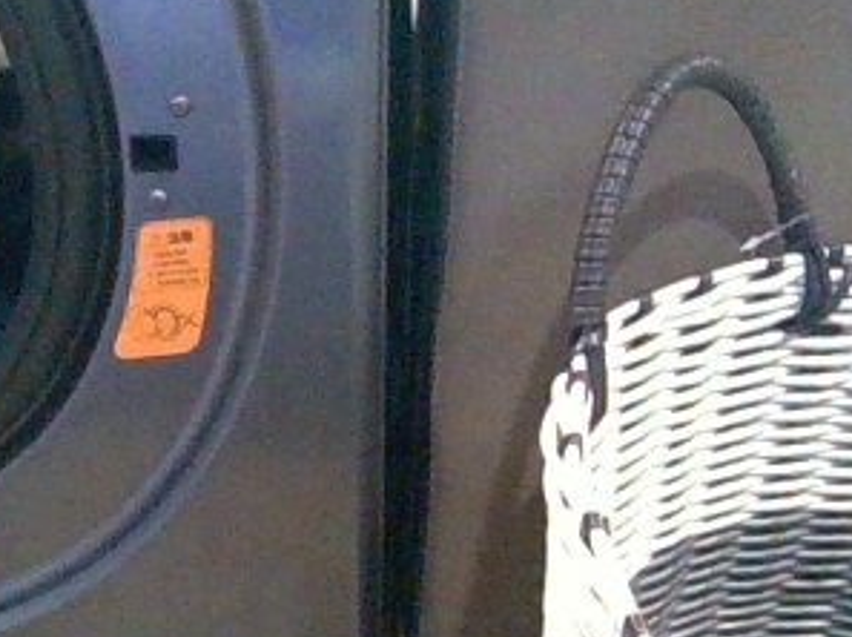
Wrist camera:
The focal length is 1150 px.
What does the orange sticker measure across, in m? about 0.028m
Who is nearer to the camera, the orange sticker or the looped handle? the looped handle
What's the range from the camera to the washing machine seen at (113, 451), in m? about 0.473m
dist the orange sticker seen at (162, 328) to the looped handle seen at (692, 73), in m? about 0.205m
